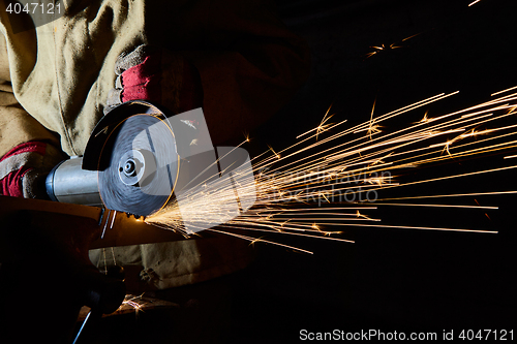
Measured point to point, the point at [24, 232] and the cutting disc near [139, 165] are 12.6 cm apart.
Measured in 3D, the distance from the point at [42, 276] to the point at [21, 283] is 1.7 cm.
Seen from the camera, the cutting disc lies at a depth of 37.0 cm.
